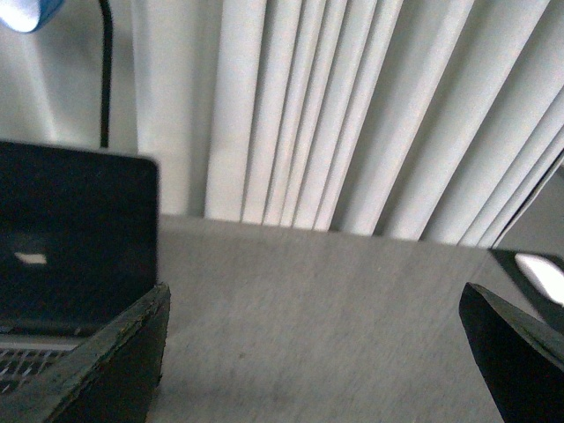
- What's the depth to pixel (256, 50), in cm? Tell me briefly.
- 41.9 cm or so.
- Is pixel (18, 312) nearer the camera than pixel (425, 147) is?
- Yes.
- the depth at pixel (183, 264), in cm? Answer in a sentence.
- It's 48.7 cm away.
